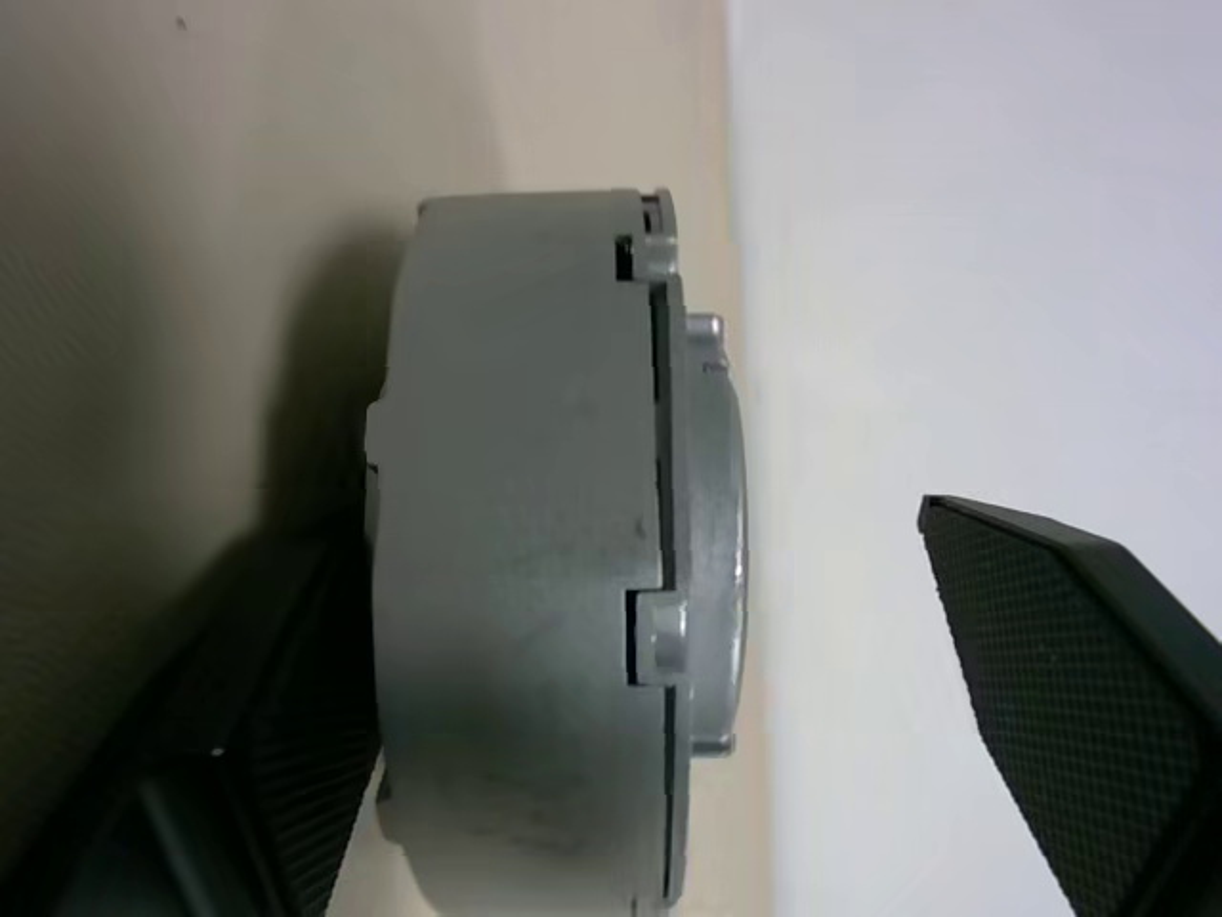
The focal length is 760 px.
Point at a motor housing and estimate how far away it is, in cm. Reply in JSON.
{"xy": [524, 556], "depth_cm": 6.8}
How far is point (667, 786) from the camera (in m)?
0.073
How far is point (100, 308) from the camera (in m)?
0.069
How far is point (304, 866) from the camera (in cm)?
6.8
